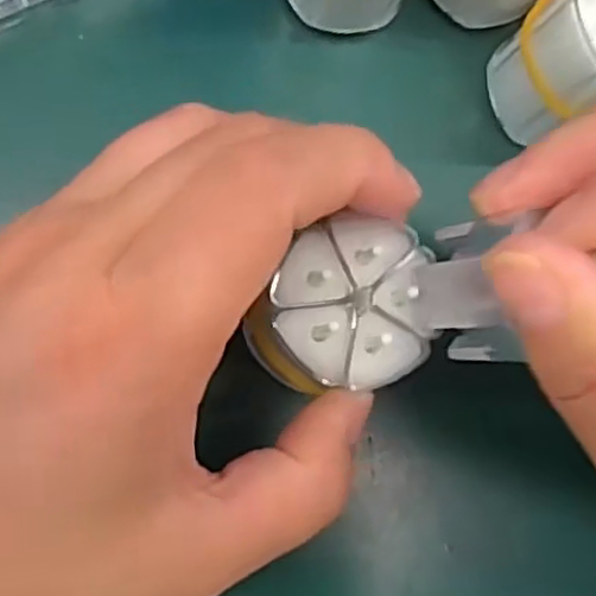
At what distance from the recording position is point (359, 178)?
0.492ft

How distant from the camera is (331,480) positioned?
167 mm

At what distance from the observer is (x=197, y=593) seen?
0.155 m

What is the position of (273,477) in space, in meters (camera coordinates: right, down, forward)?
(-0.005, 0.037, 0.163)

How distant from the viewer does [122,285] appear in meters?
0.136

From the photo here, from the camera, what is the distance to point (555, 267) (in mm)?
135

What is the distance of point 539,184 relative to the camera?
152mm

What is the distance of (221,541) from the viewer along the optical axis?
0.508 feet

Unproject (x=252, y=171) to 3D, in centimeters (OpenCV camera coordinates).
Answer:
(-0.8, -2.2, 13.9)

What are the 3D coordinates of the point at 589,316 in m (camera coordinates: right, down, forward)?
(0.049, 0.003, 0.134)

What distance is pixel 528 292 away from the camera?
139 millimetres

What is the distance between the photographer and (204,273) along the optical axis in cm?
13.5
